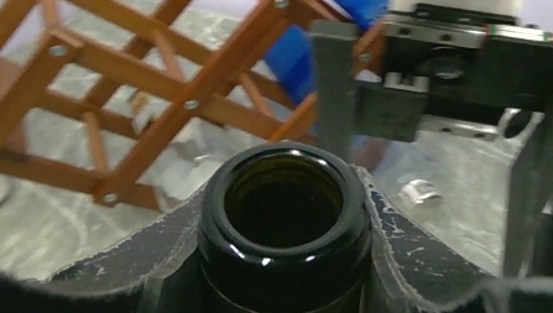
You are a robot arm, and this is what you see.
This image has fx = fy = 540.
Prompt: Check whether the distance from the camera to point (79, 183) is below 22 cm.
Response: no

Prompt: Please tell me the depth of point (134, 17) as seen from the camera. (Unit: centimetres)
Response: The z-distance from the camera to point (134, 17) is 47.3 cm.

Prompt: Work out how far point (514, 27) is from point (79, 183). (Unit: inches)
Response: The direct distance between point (514, 27) and point (79, 183) works out to 13.5 in.

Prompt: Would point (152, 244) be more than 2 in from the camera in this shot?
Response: yes

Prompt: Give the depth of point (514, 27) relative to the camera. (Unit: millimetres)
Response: In camera coordinates, point (514, 27) has a depth of 236 mm.

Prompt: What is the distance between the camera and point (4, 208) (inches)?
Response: Along the camera's viewing axis, point (4, 208) is 21.9 in out.

